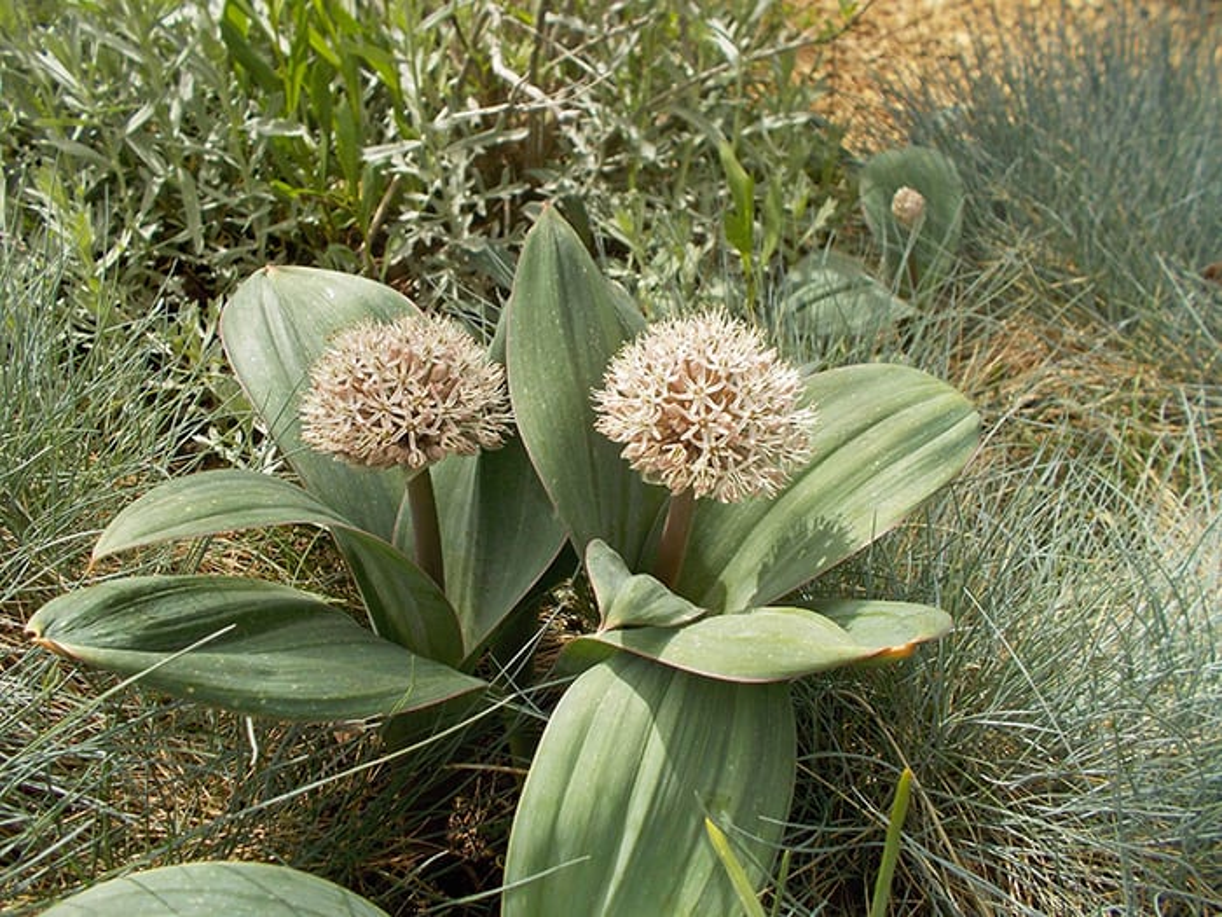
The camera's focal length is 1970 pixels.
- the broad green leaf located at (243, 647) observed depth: 699 millimeters
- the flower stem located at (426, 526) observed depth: 762 millimeters
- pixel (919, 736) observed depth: 828 millimeters
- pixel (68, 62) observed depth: 1001 millimeters
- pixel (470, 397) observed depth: 735 millimeters
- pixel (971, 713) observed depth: 838 millimeters
